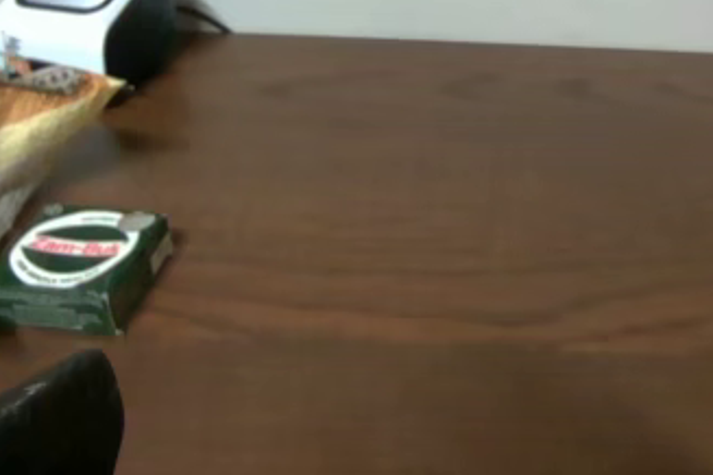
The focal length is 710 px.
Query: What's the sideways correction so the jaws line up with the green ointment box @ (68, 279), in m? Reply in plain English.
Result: 0.177 metres left to line up with the green ointment box @ (68, 279).
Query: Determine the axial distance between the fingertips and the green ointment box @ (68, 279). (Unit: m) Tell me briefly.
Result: About 0.188 metres along the axis.
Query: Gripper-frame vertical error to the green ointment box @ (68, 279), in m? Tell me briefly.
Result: It's 0.112 metres down in the gripper's frame.
